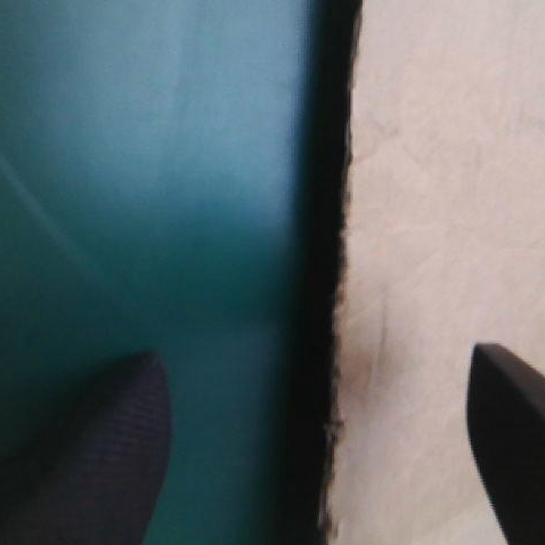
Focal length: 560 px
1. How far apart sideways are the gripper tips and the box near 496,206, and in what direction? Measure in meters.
right 0.052 m
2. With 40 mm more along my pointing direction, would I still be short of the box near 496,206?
yes
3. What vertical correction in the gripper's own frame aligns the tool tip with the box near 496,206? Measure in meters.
up 0.025 m
